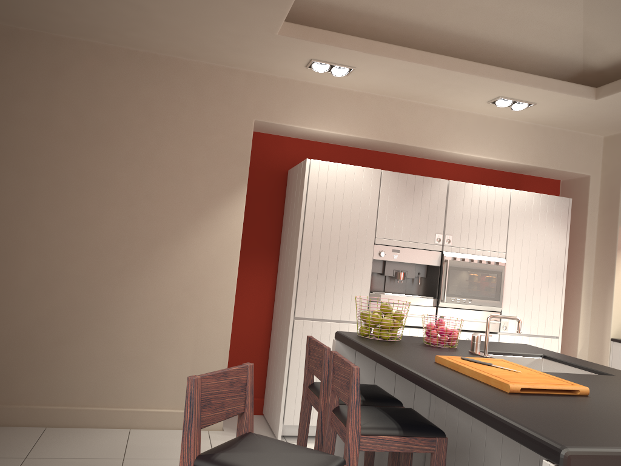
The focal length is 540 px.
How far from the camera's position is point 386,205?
4.52 m

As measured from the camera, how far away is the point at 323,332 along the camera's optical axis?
4.35 m

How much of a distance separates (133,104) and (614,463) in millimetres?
3993

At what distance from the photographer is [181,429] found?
170 inches

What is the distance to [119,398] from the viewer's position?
13.9 feet

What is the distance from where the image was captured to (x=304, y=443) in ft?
9.97

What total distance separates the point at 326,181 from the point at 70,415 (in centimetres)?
269

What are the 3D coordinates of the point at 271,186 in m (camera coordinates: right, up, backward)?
(-0.37, 0.40, -5.03)

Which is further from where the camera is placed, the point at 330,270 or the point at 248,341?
the point at 248,341

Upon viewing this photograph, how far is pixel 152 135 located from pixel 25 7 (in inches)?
47.9

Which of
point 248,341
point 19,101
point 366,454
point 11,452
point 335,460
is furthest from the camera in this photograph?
point 248,341

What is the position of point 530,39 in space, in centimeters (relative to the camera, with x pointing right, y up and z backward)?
(171, 148, -418)

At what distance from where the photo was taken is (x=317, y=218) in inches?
172

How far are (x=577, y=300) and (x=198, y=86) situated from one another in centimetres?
418

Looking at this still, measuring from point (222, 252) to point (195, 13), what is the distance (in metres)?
1.85

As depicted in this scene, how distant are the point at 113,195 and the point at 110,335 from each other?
1.10m

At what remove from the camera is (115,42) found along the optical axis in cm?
425

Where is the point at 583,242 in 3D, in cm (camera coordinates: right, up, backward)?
(274, -13, -540)

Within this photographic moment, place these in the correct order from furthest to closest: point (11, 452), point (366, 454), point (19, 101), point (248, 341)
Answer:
point (248, 341), point (19, 101), point (11, 452), point (366, 454)

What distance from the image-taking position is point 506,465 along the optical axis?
106 inches

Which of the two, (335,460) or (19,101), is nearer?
(335,460)

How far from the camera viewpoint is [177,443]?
157 inches

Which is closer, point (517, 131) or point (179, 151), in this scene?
point (179, 151)
